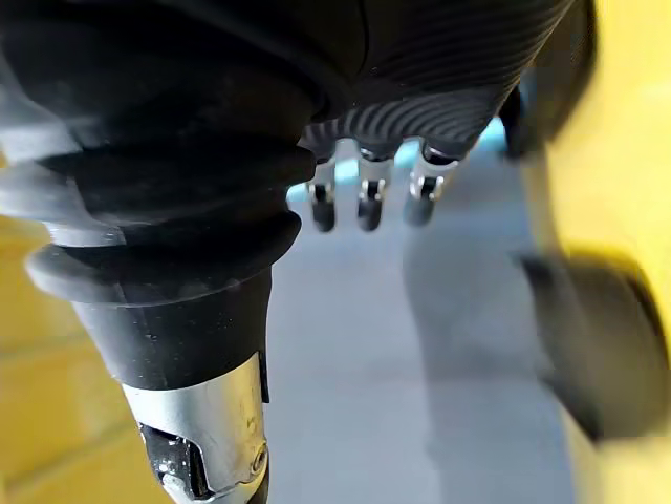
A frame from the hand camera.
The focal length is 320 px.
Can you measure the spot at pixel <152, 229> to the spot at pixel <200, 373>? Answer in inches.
1.5 in
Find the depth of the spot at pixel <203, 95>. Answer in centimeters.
5.0 cm
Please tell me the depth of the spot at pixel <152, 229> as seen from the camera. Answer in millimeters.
59 mm
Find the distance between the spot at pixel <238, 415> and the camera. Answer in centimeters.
8.8 cm
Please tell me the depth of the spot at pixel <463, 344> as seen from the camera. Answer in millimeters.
530 mm
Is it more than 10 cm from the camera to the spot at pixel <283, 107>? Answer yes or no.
no
